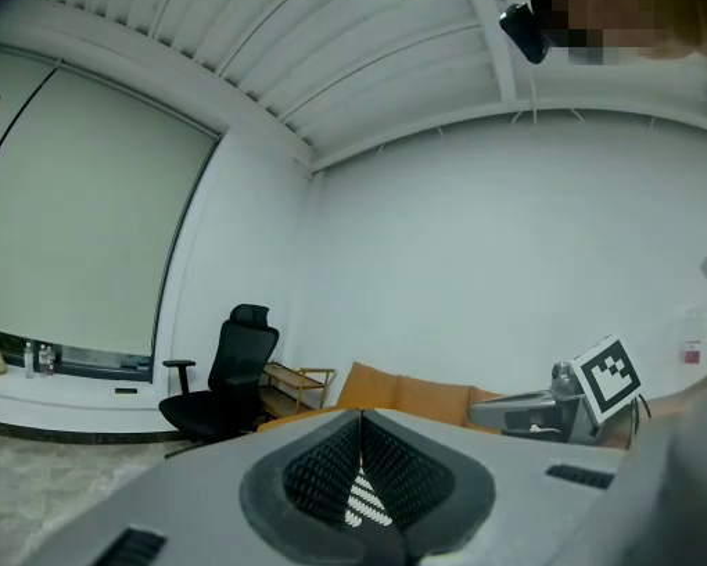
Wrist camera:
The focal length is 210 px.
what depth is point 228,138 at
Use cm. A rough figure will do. About 147 centimetres
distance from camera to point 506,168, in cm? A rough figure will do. About 114 centimetres
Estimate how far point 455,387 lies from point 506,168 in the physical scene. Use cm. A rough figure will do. About 140 centimetres
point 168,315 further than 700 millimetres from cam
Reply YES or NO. YES
